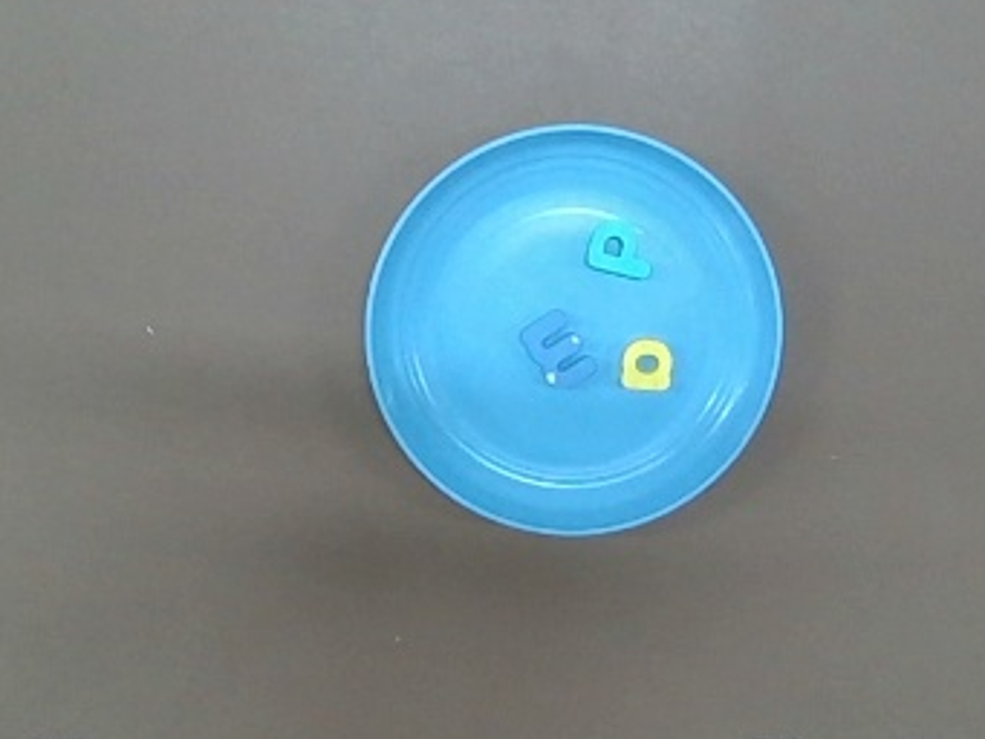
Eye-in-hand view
Operator: Quick one: is the blue plate @ [573, 324] under 33cm wide?
(A) Yes
(B) No
Robot: (A)
